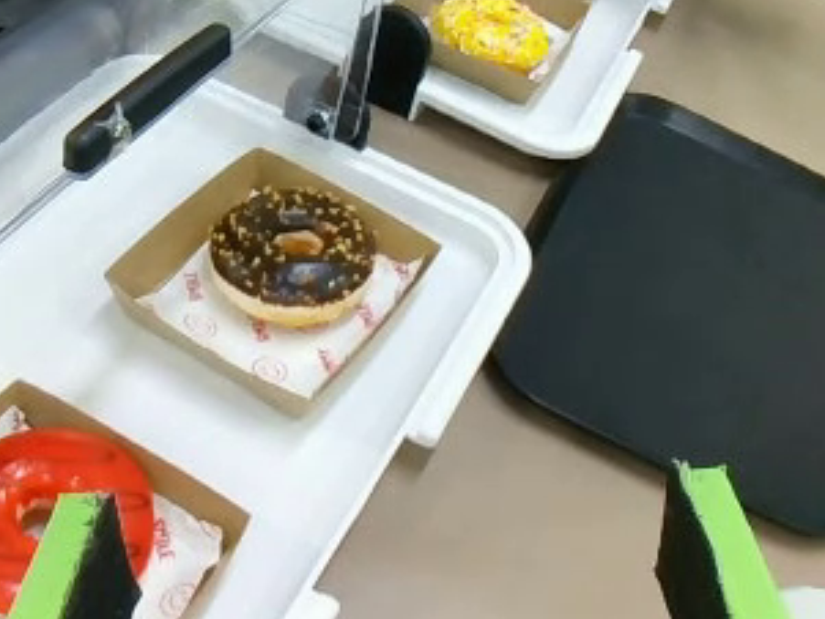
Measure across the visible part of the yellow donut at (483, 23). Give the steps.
Actual size ≈ 9.1 cm
Opposite edges: (437, 10), (550, 44)
Apparent size = √((550 - 437)² + (44 - 10)²) = 118 px
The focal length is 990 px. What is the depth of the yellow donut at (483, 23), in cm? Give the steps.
Distance = focal length · actual size / apparent size = 990 · 9.1 / 118 = 76.3 cm
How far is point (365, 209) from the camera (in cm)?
58.8
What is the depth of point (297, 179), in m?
0.588
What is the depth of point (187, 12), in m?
0.430
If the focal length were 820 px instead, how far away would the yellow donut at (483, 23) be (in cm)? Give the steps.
Distance = focal length · actual size / apparent size = 820 · 9.1 / 118 = 63.2 cm
